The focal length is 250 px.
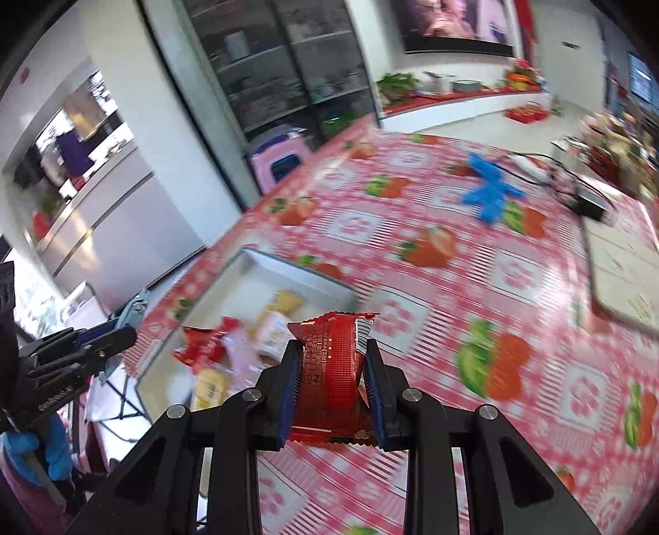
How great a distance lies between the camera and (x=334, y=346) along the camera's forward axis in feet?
0.342

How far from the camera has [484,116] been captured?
1782 mm

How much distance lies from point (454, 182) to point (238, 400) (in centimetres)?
45.9

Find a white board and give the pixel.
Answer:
(622,280)

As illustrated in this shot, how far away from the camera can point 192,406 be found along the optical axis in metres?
0.254

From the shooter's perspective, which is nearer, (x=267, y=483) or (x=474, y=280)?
(x=267, y=483)

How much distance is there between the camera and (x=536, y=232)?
280mm

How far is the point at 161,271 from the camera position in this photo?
134.9 centimetres

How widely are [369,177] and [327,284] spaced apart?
0.919 feet

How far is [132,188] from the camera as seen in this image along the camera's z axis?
0.958 metres

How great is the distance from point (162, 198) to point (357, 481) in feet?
4.680

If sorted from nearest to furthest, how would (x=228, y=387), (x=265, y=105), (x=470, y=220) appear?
(x=228, y=387), (x=470, y=220), (x=265, y=105)

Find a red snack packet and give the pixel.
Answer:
(332, 371)

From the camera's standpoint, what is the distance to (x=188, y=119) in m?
0.818

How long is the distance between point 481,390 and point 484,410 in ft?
0.573

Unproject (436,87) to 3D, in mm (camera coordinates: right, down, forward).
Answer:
(895, -1669, 1572)

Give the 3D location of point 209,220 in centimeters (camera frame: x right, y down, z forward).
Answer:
(-63.6, -31.5, 118.8)

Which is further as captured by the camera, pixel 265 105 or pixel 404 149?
pixel 265 105

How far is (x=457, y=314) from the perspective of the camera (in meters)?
0.253

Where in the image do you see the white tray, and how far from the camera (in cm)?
(297, 274), 32.7 cm
